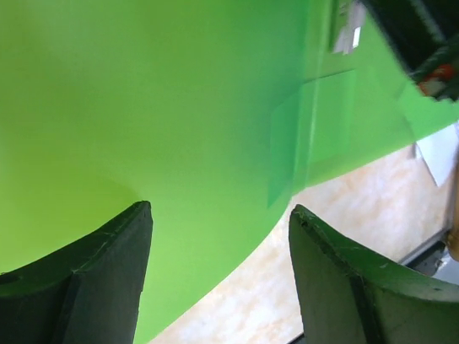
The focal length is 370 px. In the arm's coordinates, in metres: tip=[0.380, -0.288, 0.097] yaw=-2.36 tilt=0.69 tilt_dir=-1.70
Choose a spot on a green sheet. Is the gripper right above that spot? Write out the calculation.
Green sheet: pixel (75, 90)
Going straight down, the gripper lands at: (143, 150)
Offset right in the picture ≈ -0.032 m
Offset up in the picture ≈ 0.039 m
Picture right, in the arm's axes = (cos(yaw), sin(yaw)) = (cos(-2.36), sin(-2.36)) = (-0.710, -0.704)
Picture up, in the arm's axes = (-sin(yaw), cos(yaw)) = (0.704, -0.710)
Move = offset right · picture right + offset up · picture up = -0.032 · (-0.710, -0.704) + 0.039 · (0.704, -0.710) = (0.050, -0.005) m
Target = tip + move = (0.380, -0.288) + (0.050, -0.005) = (0.430, -0.293) m
Length of the move = √(0.050² + (-0.005)²) = 0.050 m
Lined up (within 0.02 m)? 0.050 ≥ 0.02, so no
